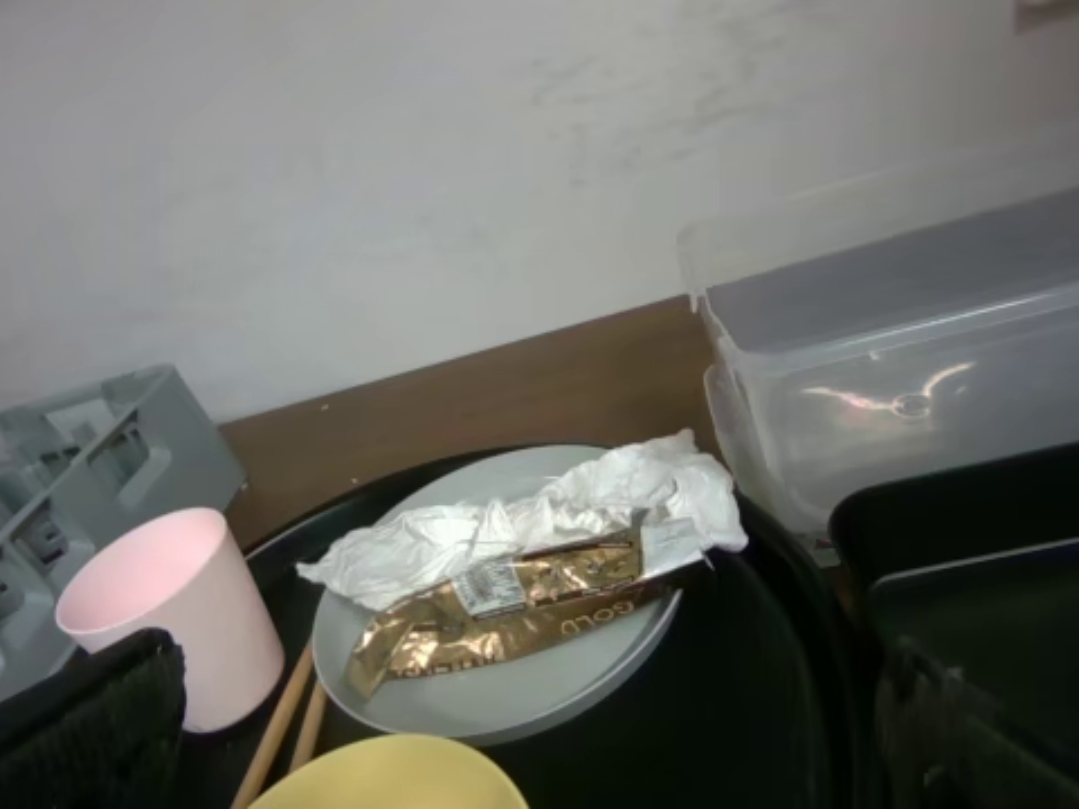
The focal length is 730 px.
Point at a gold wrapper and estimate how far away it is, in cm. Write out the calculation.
Location: (524, 603)
Opposite edges: (484, 563), (515, 656)
Size in the image = sqrt((515 - 484)^2 + (656 - 563)^2) = 98 px
True size ≈ 4.3 cm
Distance from the camera = focal length * true size / size in the image = 730 * 4.3 / 98 = 32.0 cm
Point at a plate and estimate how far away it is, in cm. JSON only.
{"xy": [484, 706], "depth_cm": 30.5}
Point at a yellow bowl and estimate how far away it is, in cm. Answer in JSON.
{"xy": [394, 771], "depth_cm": 23.8}
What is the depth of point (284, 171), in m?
0.574
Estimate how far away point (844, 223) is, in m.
0.577
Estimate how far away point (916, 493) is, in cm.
28.1
